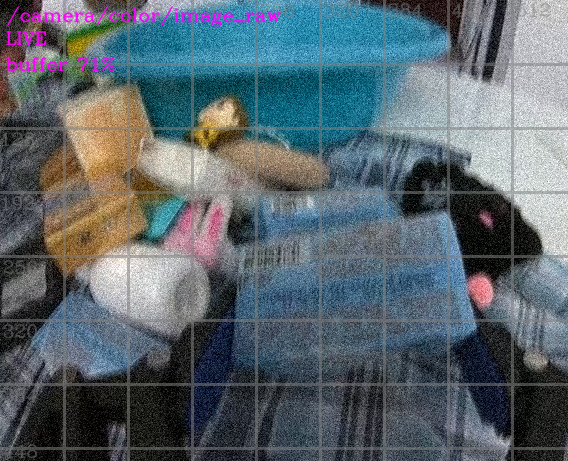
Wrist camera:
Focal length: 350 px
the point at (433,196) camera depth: 20.0 cm
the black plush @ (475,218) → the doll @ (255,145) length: 11.7 cm
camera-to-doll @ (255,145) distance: 17.8 cm
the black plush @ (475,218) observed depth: 14.3 cm
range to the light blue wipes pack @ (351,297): 9.5 cm
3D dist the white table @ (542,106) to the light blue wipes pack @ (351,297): 47.9 cm
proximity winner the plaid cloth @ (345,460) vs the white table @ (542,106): the plaid cloth
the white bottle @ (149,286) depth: 13.6 cm
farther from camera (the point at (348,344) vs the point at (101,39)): the point at (101,39)
